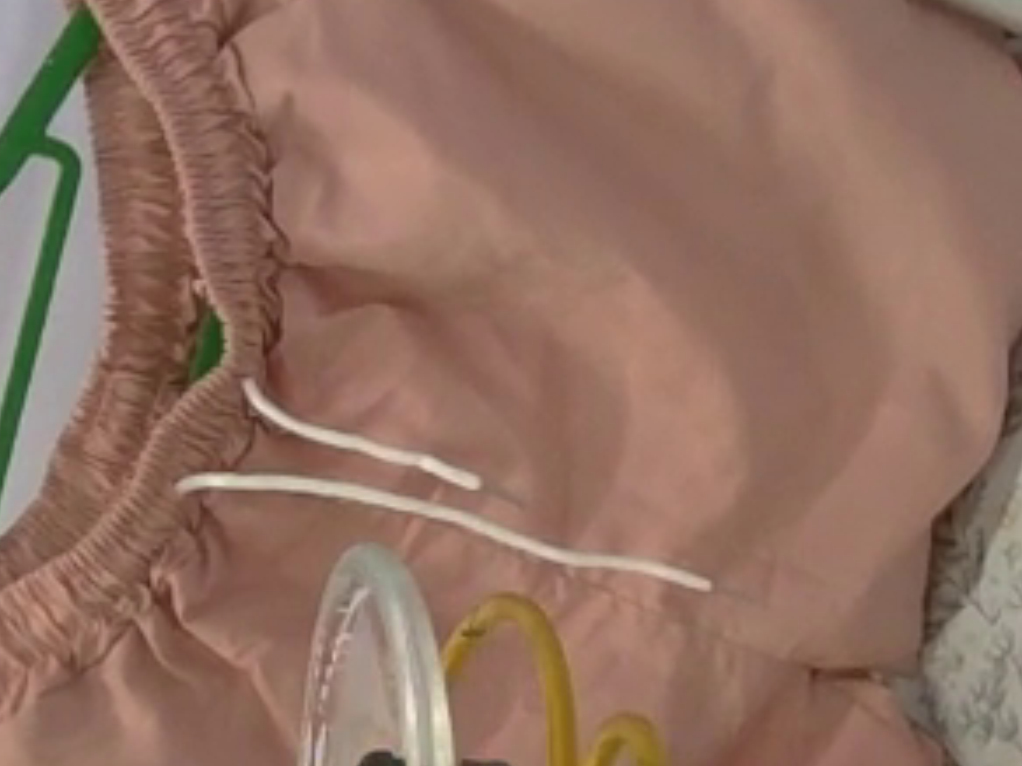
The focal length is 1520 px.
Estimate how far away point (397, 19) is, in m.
0.518
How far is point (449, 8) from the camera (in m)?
0.525
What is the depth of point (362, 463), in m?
0.544
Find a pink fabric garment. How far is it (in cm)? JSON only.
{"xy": [582, 176], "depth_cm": 53.9}
